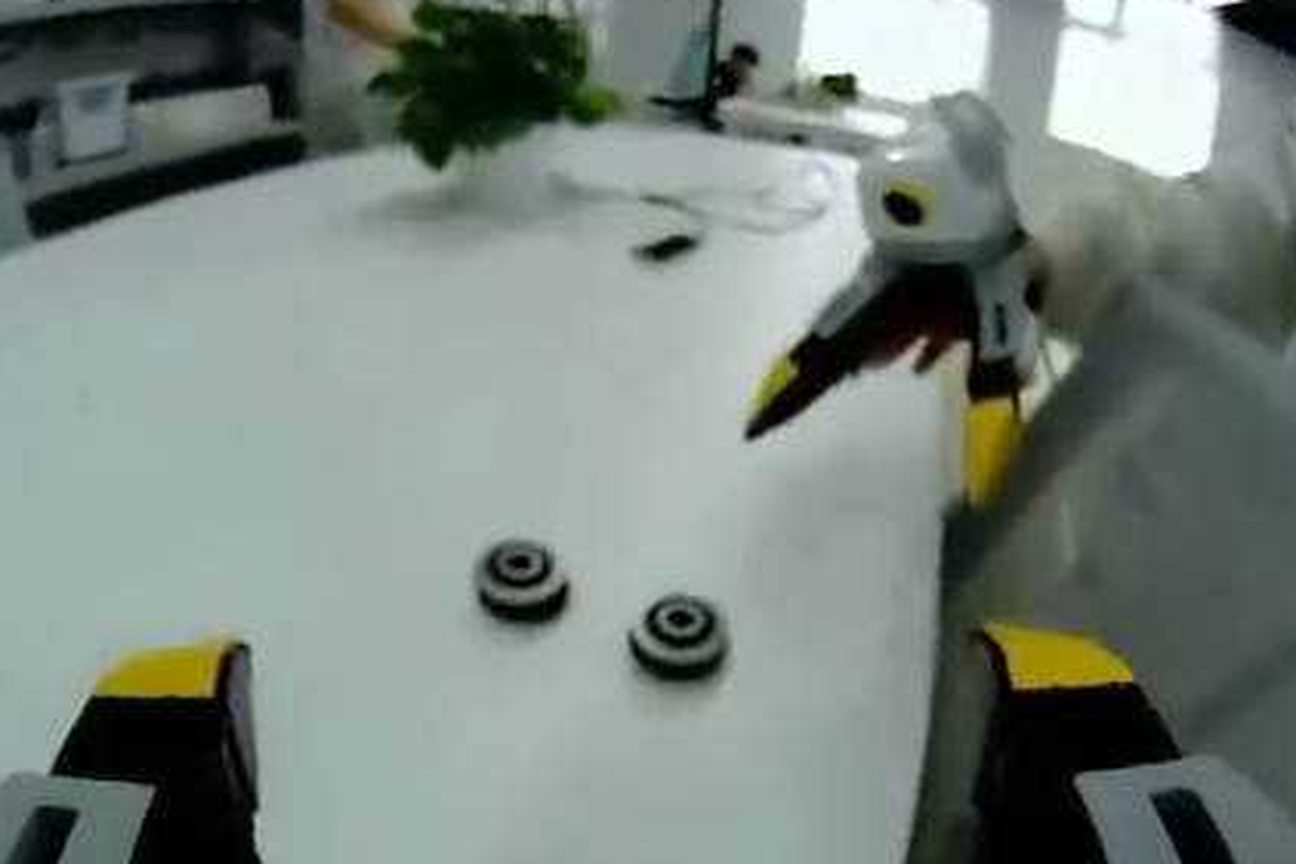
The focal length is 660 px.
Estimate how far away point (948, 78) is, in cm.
402.6
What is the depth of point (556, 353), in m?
0.529
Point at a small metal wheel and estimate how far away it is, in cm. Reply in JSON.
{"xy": [516, 578], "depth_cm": 27.9}
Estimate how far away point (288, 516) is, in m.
0.325
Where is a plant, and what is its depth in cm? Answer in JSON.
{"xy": [476, 78], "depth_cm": 80.5}
